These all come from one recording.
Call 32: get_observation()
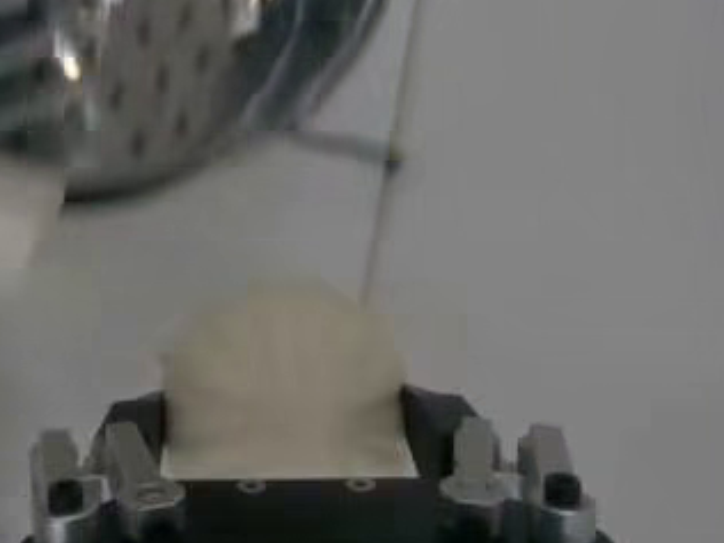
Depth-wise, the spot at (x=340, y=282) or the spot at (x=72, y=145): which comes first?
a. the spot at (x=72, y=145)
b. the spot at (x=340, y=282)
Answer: a
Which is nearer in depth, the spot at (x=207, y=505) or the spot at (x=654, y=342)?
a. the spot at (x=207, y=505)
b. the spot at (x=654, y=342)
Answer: a
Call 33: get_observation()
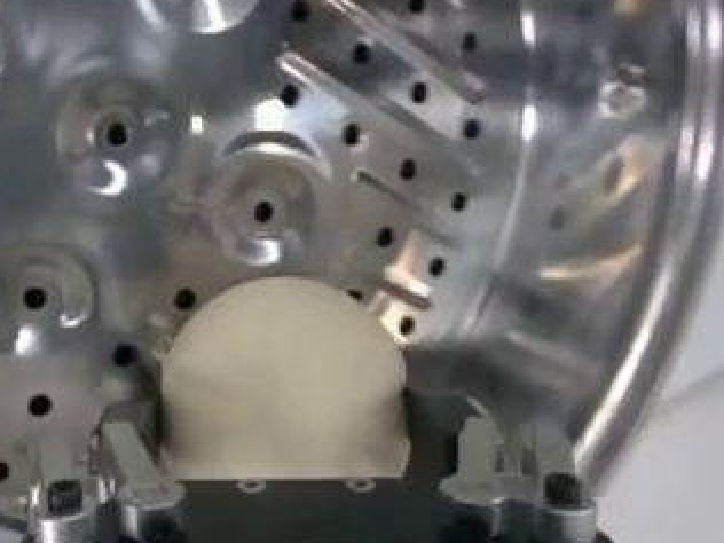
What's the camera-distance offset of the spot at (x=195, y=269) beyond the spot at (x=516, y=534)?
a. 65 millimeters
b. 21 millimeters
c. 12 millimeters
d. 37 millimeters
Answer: a
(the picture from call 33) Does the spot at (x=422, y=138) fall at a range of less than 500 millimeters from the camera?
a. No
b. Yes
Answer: b
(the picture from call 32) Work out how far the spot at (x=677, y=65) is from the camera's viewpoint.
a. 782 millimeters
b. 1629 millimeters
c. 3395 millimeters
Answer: a
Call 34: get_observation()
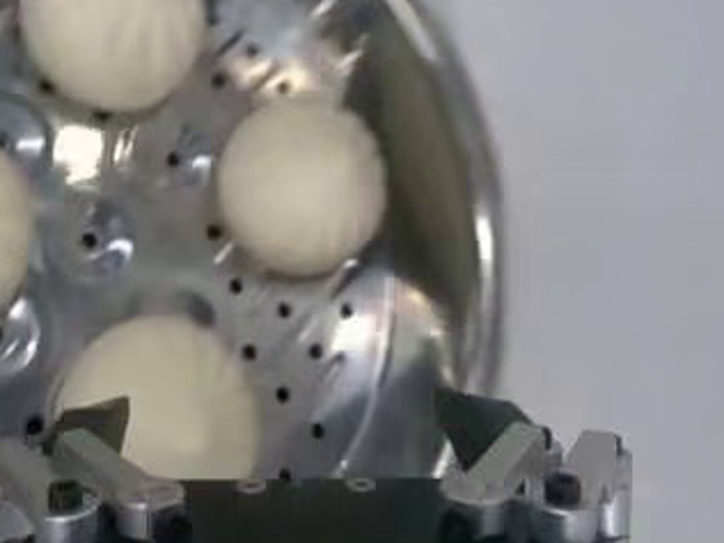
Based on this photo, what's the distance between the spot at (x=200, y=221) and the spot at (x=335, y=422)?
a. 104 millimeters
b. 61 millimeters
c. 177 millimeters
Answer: a
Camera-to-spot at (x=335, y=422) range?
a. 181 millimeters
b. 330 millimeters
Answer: b
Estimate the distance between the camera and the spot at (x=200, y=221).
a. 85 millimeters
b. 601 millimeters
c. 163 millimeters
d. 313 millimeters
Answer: d
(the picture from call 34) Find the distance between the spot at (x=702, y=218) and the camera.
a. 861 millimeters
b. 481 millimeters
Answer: b
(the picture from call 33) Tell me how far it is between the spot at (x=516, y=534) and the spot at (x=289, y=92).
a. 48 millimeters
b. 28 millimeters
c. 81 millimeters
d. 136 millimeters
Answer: d
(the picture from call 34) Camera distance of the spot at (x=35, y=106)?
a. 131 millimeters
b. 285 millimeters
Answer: b
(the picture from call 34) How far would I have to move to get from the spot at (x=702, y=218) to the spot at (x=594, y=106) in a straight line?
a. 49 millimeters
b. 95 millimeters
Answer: b
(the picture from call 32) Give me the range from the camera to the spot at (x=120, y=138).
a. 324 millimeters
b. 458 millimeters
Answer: a
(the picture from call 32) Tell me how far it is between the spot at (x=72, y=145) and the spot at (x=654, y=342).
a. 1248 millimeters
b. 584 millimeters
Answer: b
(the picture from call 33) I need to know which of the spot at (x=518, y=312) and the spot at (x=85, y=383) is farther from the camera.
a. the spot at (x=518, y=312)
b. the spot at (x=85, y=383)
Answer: a
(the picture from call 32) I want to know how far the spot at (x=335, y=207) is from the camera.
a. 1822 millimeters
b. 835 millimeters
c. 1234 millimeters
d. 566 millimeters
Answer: d
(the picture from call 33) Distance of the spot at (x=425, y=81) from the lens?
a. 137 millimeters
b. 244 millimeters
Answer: b
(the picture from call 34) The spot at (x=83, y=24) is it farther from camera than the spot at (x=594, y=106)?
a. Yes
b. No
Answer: b
